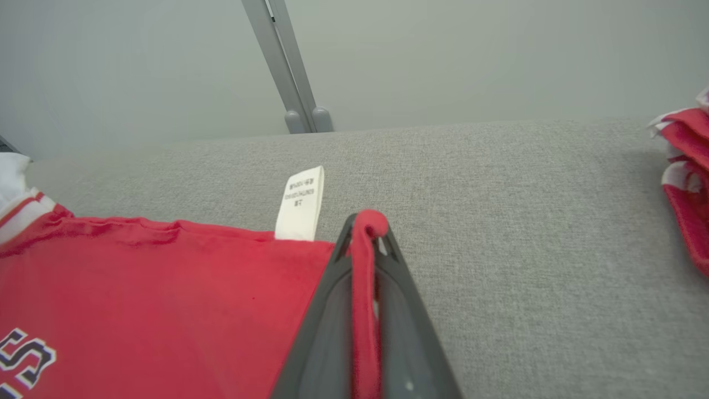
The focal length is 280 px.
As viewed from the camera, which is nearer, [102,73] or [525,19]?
[525,19]

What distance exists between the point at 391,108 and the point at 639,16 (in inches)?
16.57

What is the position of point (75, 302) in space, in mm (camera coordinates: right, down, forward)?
(-184, 68, 174)

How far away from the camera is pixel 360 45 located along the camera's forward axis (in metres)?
0.507

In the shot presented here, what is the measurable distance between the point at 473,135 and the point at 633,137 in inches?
4.79

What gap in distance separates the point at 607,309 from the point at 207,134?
80.3 centimetres

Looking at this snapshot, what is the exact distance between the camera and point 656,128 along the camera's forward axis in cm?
16.8

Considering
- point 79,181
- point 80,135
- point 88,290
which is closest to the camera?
point 88,290

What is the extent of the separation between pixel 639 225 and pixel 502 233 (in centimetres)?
7.7

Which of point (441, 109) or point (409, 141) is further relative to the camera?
point (441, 109)

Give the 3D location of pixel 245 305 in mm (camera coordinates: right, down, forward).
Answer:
(-58, 57, 147)

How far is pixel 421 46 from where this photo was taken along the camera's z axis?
491 millimetres

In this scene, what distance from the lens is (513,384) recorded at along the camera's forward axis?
114 millimetres

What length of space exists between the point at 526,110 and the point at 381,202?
50.2cm

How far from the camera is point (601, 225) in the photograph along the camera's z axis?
159 millimetres

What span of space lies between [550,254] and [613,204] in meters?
0.062

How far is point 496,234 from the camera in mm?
167

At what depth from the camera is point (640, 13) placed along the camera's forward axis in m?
0.400

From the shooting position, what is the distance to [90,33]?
1.834 feet

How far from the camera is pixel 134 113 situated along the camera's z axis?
698 millimetres

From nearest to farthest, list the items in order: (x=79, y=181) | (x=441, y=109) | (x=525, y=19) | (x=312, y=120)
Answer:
(x=79, y=181) < (x=525, y=19) < (x=441, y=109) < (x=312, y=120)

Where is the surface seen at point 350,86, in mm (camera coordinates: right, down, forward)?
(-8, -233, 569)
